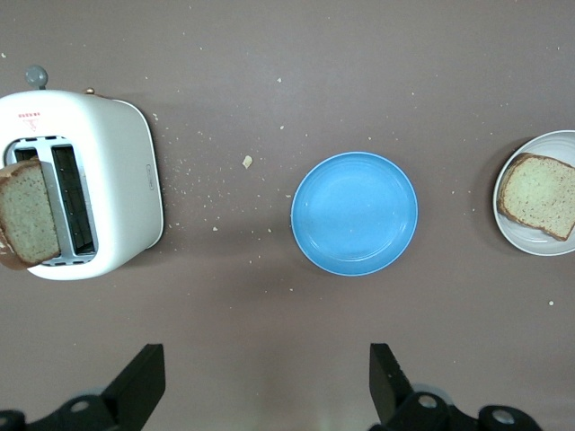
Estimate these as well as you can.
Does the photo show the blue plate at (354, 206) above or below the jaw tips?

above

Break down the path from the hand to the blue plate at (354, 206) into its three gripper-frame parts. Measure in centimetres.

11.3cm right, 4.7cm up and 40.3cm forward

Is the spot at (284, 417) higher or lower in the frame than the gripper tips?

lower

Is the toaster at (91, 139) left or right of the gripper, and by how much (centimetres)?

21.3cm left

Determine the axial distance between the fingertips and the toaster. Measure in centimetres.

23.4cm

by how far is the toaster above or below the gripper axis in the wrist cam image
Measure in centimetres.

13.2cm up

